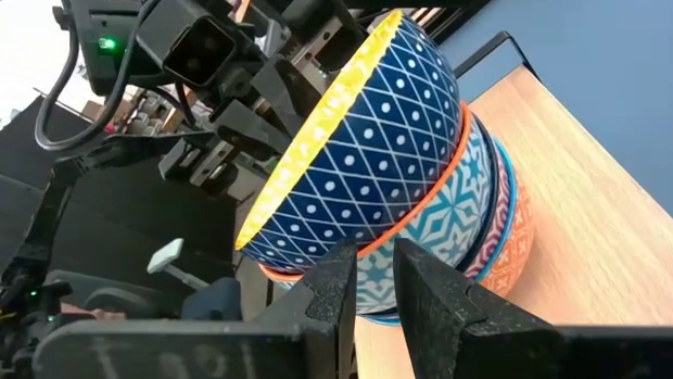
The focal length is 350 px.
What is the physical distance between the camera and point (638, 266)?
0.157m

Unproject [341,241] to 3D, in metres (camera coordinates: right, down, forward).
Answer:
(0.001, 0.015, 0.099)

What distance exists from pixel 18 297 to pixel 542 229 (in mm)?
744

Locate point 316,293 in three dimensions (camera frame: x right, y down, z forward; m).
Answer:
(-0.004, 0.020, 0.068)

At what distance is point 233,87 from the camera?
0.780ft

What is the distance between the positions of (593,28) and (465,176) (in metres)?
0.450

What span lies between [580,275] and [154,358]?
200 mm

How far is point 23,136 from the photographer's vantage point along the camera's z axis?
1769 mm

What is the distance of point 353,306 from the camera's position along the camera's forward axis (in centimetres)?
8.2

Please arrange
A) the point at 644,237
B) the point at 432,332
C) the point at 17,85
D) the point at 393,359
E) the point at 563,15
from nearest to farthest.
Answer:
the point at 432,332 → the point at 644,237 → the point at 393,359 → the point at 563,15 → the point at 17,85

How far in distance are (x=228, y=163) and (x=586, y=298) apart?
25.0 cm

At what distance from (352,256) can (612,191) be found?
0.169 meters

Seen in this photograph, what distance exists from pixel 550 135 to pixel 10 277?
751 millimetres

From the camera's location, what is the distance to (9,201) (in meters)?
1.540

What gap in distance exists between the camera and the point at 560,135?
0.214 meters

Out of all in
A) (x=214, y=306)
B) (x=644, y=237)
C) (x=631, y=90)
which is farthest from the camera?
(x=214, y=306)

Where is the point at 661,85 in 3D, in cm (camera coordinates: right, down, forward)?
(31.2, -10.0, 32.8)

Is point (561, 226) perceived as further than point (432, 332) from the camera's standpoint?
Yes

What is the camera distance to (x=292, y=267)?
4.80 inches

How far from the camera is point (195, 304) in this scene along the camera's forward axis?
1431mm

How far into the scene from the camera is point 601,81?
38.0cm

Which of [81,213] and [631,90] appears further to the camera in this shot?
[81,213]

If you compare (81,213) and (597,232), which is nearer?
(597,232)
